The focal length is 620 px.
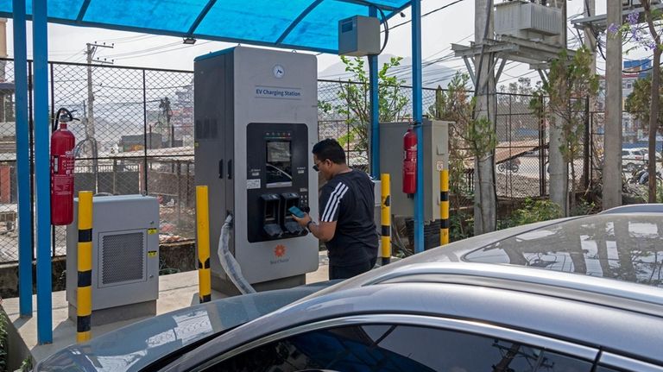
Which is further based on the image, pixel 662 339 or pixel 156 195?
pixel 156 195

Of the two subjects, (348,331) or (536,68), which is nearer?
(348,331)

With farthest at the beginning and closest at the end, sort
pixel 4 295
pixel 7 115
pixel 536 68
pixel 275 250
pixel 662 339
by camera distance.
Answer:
pixel 536 68 → pixel 7 115 → pixel 4 295 → pixel 275 250 → pixel 662 339

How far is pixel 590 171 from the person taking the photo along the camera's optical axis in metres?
14.1

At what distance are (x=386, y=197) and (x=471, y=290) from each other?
5132mm

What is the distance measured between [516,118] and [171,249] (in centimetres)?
970

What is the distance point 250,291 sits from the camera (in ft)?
17.6

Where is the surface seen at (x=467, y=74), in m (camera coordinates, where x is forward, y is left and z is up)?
(10.61, -2.33, 1.91)

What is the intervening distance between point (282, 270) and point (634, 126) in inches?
502

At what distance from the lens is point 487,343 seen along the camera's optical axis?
4.48 feet

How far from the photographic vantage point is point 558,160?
11.8m

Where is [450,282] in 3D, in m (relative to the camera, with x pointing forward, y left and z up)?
(1.53, -0.29, -0.24)

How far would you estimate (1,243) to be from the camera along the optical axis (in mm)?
8289

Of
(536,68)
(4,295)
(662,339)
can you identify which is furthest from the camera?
(536,68)

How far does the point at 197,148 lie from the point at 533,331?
5091 millimetres

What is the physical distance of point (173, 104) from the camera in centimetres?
926

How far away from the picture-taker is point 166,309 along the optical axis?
226 inches

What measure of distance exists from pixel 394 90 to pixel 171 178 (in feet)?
13.0

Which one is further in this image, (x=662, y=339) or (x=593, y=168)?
(x=593, y=168)

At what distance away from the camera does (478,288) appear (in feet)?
4.79

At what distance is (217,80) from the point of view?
5637mm

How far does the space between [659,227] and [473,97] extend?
8508 millimetres

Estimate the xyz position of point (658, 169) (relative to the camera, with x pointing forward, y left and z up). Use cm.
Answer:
(1573, -829, 42)
